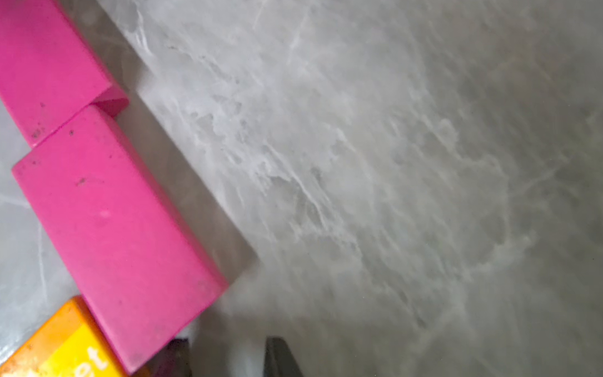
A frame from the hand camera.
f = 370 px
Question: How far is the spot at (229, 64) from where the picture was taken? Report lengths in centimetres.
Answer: It's roughly 11.4 cm from the lens.

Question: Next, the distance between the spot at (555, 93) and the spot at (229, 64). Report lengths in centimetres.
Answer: roughly 9.5 cm

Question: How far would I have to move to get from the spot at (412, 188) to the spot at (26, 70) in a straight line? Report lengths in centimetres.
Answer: It comes to 11.5 cm.

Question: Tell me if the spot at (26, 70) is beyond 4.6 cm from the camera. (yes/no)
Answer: Yes.

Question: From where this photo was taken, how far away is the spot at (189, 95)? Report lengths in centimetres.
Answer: 11.1 cm, roughly.

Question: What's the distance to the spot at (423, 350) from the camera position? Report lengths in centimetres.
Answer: It's roughly 10.9 cm from the lens.

